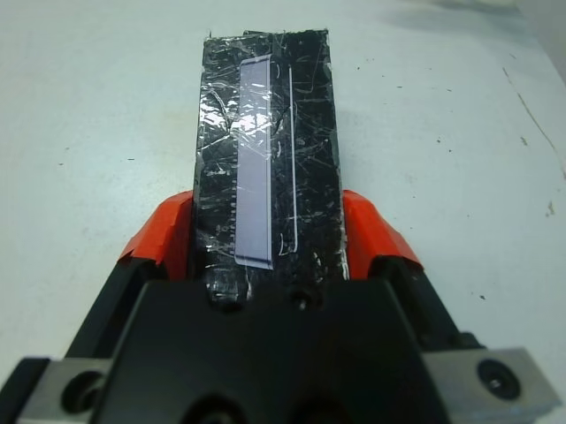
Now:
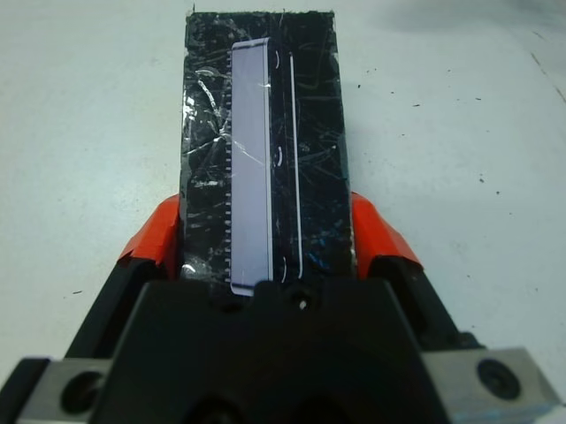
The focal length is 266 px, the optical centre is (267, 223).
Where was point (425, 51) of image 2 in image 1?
[414, 49]
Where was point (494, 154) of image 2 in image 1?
[445, 116]
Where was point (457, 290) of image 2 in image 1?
[391, 183]
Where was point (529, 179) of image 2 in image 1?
[468, 136]
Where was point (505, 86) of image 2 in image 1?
[470, 80]
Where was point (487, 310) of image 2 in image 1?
[410, 199]
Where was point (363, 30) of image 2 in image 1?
[371, 28]
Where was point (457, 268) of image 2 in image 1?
[395, 172]
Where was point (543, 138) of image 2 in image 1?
[490, 116]
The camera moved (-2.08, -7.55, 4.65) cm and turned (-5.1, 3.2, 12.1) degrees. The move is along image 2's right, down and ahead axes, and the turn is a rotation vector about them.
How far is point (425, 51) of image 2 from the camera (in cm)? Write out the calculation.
Match in image 1: (414, 49)
Lens distortion: small
With the camera's turn undone = (414, 49) rotated by (5.1, -3.2, -12.1) degrees = (361, -9)
Disparity in x = 361 - 425 = -64 px
Pixels from centre = 361 - 267 = 94 px
Depth = (focal length · move right - pixels from centre · move ahead) / disparity = (266 · (-2.08) - 94 · 4.65) / (-64) = (-553.28 - 437.1) / (-64) = -990.38 / (-64) = 15.5 cm
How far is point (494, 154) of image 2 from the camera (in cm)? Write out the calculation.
Match in image 1: (445, 116)
Lens distortion: small
With the camera's turn undone = (445, 116) rotated by (5.1, -3.2, -12.1) degrees = (403, 57)
Disparity in y = 57 - 154 = -97 px
Pixels from centre = 57 - 223 = -166 px
Depth = (focal length · move down - pixels from centre · move ahead) / disparity = (266 · (-7.55) - (-166) · 4.65) / (-97) = (-2008.3 - (-771.9)) / (-97) = -1236.4 / (-97) = 12.7 cm
